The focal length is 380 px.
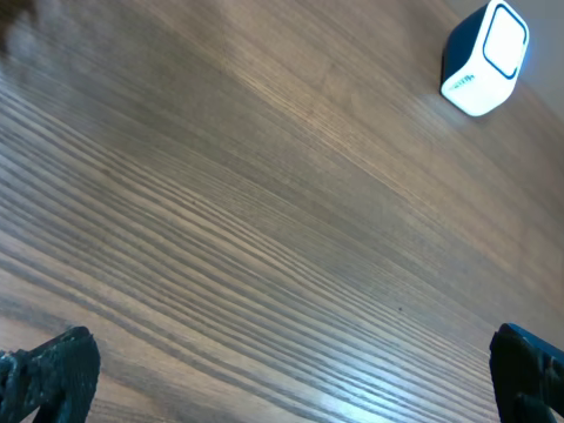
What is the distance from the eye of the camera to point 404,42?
0.51 metres

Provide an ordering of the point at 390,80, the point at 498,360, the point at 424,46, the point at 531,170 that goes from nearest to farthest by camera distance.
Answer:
the point at 498,360, the point at 390,80, the point at 424,46, the point at 531,170

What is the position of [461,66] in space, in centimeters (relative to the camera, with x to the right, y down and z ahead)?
(23.1, -18.8, 48.2)

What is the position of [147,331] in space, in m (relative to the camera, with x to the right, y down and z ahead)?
(-0.091, 0.082, 0.261)

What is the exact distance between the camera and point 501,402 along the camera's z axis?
0.09 meters

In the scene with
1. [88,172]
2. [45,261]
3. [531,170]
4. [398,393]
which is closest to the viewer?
[45,261]

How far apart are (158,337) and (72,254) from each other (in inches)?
3.11

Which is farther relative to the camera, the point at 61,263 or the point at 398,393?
the point at 398,393

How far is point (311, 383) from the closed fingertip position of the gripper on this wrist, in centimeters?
24.2

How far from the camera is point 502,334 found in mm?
88

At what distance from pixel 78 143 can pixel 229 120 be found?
12.2 centimetres

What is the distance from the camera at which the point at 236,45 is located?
36.2cm

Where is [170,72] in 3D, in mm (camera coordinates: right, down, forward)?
(-92, -116, 320)

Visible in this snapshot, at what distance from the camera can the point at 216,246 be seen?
30.1 cm

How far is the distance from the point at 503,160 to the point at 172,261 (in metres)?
0.51

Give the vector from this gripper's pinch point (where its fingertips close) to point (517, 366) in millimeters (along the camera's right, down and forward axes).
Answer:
(49, 0, -15)

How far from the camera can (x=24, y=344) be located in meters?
0.23

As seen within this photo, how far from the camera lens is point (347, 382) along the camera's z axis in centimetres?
32.7

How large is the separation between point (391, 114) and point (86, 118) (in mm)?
327

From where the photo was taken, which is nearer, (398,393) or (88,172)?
(88,172)

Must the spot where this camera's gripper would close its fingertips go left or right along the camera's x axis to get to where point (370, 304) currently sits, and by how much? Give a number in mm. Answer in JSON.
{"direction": "right", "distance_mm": 82}

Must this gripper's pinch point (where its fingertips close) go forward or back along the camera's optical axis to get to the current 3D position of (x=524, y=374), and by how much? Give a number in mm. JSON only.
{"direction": "back", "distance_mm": 18}

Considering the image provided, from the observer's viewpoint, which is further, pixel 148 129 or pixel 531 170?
pixel 531 170

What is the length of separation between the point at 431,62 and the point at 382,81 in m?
0.12

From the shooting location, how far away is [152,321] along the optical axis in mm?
264

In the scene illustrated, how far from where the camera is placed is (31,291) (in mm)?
235

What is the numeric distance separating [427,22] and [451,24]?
67 mm
